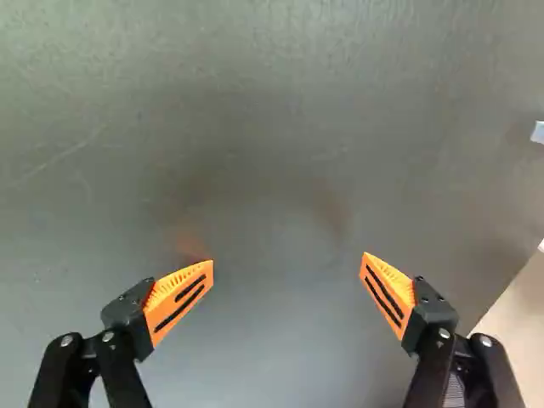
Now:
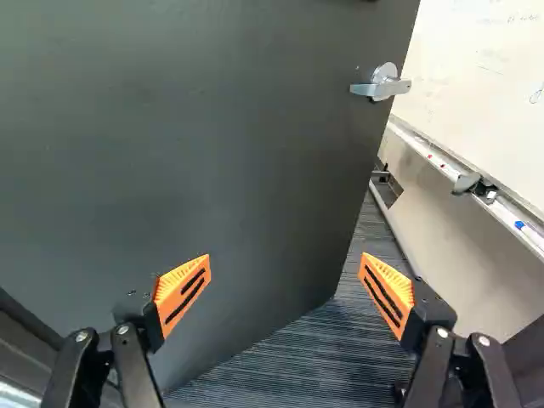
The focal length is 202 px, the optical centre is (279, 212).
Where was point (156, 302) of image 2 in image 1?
on the gripper
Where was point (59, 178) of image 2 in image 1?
out of view
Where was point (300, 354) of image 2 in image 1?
out of view
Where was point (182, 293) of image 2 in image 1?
on the gripper
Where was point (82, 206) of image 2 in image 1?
out of view
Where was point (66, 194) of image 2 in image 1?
out of view
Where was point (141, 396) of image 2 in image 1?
on the gripper
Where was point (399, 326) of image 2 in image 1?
on the gripper
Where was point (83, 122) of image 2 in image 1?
out of view
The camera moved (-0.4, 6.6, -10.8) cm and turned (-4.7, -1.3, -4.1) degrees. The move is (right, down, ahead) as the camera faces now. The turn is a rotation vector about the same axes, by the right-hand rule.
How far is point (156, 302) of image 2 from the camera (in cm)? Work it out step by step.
In image 1: it moves with the camera, so can't triangulate
Estimated depth ≈ 11.7 cm
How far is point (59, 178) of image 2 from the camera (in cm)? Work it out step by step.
In image 1: out of view, so can't triangulate
Estimated depth ≈ 29.6 cm
